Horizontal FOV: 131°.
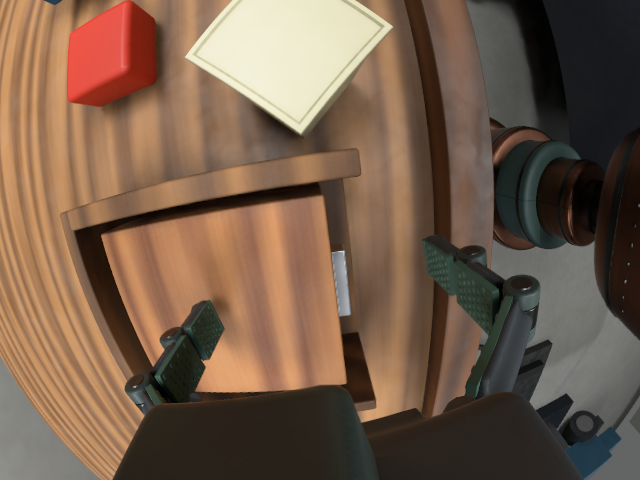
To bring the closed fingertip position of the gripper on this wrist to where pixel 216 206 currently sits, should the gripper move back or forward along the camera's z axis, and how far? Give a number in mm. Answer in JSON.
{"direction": "forward", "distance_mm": 20}

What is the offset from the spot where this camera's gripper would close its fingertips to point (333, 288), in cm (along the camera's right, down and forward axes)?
(1.0, 0.3, 1.5)

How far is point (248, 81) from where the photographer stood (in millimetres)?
125

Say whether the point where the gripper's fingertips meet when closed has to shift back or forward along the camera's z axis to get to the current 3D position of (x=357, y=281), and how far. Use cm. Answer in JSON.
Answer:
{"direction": "forward", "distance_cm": 11.8}

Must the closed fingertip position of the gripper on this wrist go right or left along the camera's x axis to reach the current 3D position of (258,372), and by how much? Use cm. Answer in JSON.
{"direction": "left", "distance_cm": 4.8}

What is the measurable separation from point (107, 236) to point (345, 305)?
7.79 inches

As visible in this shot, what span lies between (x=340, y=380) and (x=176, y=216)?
178 mm

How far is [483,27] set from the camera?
0.891 meters

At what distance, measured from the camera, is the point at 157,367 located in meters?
0.108

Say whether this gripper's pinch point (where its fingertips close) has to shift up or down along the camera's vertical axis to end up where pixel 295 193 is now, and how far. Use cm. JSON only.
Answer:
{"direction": "up", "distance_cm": 6.2}

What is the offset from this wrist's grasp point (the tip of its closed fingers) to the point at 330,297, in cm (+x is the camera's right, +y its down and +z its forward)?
(0.9, 0.9, 1.7)

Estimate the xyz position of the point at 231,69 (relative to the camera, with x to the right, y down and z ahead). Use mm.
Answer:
(-46, -89, 122)

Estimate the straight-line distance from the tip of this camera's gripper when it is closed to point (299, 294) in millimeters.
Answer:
21

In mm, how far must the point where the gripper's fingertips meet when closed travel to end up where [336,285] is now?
53

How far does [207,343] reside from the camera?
0.149m

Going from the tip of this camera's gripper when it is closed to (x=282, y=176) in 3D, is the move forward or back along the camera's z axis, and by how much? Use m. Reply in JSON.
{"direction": "back", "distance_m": 0.022}

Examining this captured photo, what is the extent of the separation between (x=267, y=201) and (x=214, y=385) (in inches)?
6.54

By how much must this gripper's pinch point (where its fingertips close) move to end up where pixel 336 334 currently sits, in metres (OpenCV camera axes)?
(0.013, 0.039, 0.026)

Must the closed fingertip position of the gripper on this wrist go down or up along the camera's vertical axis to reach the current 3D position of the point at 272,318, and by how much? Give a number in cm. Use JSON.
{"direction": "down", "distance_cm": 2.5}

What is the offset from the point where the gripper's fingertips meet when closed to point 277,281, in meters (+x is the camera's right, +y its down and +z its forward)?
(-0.027, -0.002, 0.012)
